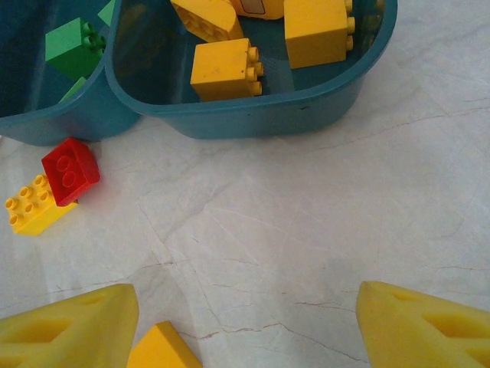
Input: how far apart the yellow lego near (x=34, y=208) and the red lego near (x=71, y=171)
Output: about 1.6 in
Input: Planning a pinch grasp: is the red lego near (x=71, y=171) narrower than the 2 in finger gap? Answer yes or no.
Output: yes
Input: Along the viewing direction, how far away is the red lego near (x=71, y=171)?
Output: about 9.1 in
